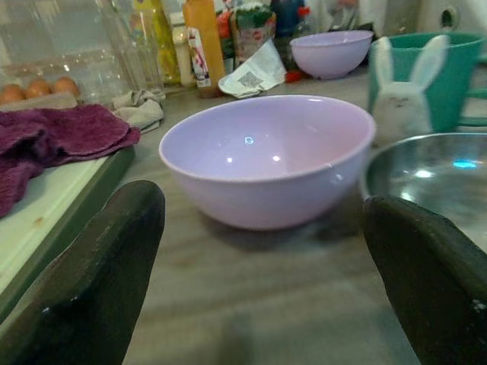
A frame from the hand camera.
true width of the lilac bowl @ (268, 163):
0.112 m
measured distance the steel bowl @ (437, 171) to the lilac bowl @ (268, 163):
0.131 m
